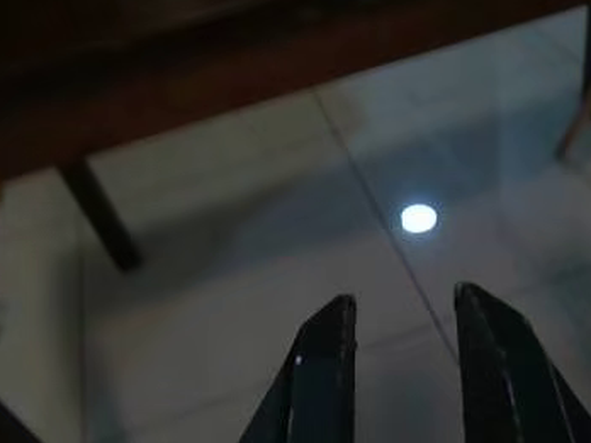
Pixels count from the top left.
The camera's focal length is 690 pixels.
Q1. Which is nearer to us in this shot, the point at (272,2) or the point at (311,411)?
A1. The point at (311,411)

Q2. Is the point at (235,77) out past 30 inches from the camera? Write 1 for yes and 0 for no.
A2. 0

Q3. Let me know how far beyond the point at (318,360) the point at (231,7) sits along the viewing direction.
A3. 11.3 inches

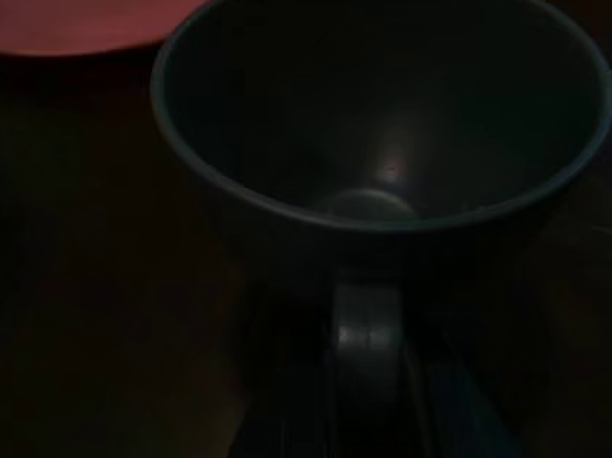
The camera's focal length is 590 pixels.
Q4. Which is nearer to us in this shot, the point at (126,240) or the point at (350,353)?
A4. The point at (350,353)

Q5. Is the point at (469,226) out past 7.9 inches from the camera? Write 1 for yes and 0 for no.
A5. 0

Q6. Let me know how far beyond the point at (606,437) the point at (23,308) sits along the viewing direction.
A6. 1.2 inches

